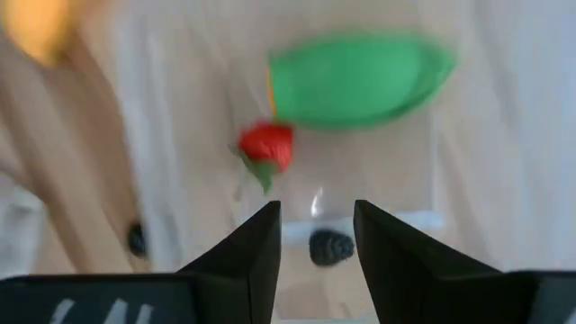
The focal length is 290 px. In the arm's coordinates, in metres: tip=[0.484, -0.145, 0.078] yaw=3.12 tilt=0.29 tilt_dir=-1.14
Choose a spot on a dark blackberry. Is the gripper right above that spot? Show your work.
Dark blackberry: pixel (330, 243)
Where the gripper would land: (325, 179)
Offset right in the picture ≈ 0.004 m
Offset up in the picture ≈ -0.036 m
Picture right, in the arm's axes = (cos(yaw), sin(yaw)) = (cos(3.12), sin(3.12)) = (-1.000, 0.022)
Picture up, in the arm's axes = (-sin(yaw), cos(yaw)) = (-0.022, -1.000)
Move = offset right × picture right + offset up × picture up = 0.004 × (-1.000, 0.022) + (-0.036) × (-0.022, -1.000) = (-0.003, 0.036) m
Goal = tip + move = (0.484, -0.145) + (-0.003, 0.036) = (0.481, -0.109) m
Length of the move = √((-0.003)² + 0.036²) = 0.036 m
Lined up (within 0.02 m)? 0.036 ≥ 0.02, so no
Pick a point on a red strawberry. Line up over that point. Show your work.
Red strawberry: pixel (265, 142)
Where the gripper would land: (325, 179)
Offset right in the picture ≈ -0.032 m
Offset up in the picture ≈ 0.024 m
Picture right, in the arm's axes = (cos(yaw), sin(yaw)) = (cos(3.12), sin(3.12)) = (-1.000, 0.022)
Picture up, in the arm's axes = (-sin(yaw), cos(yaw)) = (-0.022, -1.000)
Move = offset right × picture right + offset up × picture up = -0.032 × (-1.000, 0.022) + 0.024 × (-0.022, -1.000) = (0.031, -0.025) m
Goal = tip + move = (0.484, -0.145) + (0.031, -0.025) = (0.515, -0.170) m
Length of the move = √(0.031² + (-0.025)²) = 0.040 m
Lined up to begin with (within 0.02 m)? 0.040 ≥ 0.02, so no
